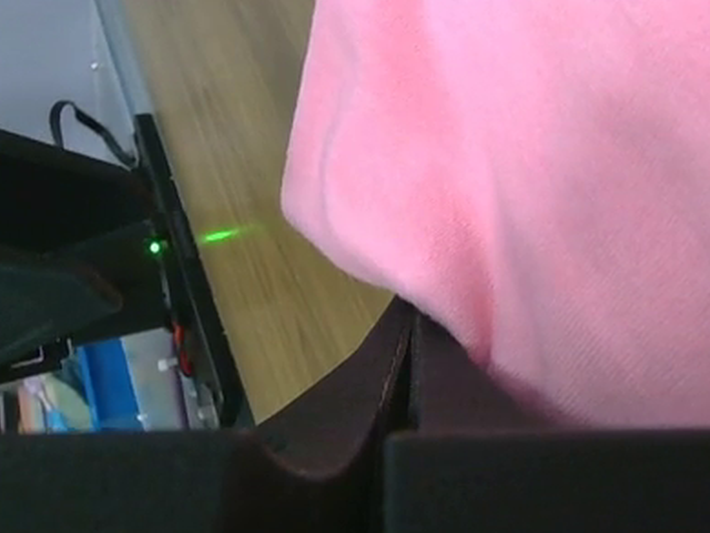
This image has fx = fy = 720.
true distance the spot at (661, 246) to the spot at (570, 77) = 25 mm
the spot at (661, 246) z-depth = 81 mm
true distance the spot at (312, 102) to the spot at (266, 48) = 76 mm
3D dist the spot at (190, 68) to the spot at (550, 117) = 252 mm
